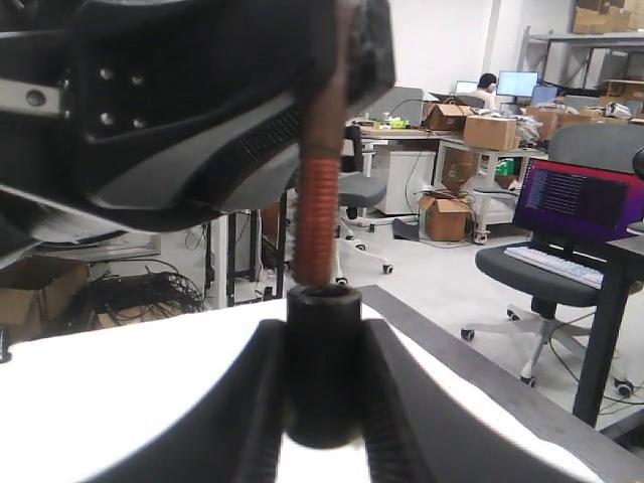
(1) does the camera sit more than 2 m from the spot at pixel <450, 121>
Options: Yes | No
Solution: Yes
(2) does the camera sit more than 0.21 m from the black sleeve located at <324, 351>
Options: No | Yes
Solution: No
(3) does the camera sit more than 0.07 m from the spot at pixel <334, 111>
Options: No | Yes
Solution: Yes
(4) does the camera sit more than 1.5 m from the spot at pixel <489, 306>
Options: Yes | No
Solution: Yes
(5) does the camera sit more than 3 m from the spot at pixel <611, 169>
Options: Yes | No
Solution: No
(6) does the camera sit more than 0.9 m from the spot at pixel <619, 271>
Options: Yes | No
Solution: Yes
